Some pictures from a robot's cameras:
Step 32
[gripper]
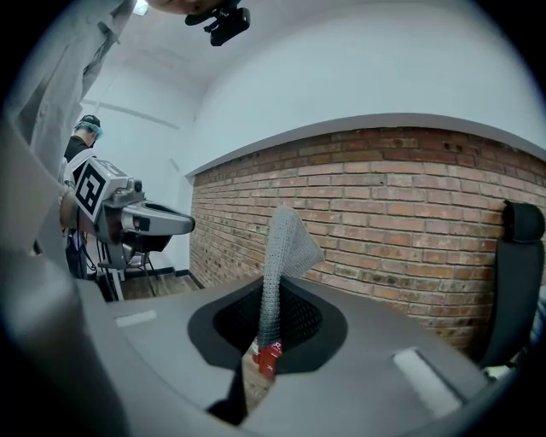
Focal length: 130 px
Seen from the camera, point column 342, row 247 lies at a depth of 52.3 cm.
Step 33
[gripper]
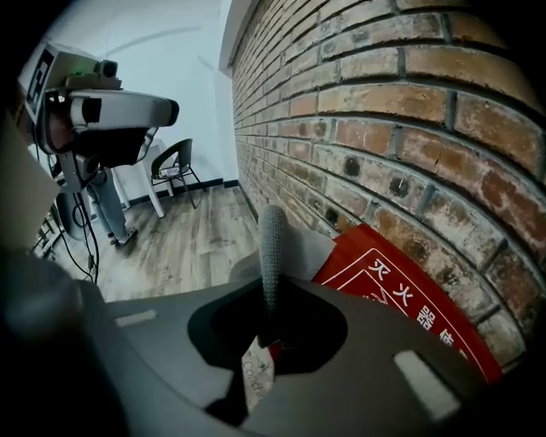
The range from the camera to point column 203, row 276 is 64.2 cm.
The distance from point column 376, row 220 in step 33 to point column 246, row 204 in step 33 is 121.3 cm.
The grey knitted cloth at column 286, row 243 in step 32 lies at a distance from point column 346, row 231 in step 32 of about 52.2 cm.
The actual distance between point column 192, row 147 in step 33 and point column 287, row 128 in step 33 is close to 152.6 cm.
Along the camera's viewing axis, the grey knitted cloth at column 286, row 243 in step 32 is 10.5 cm out.
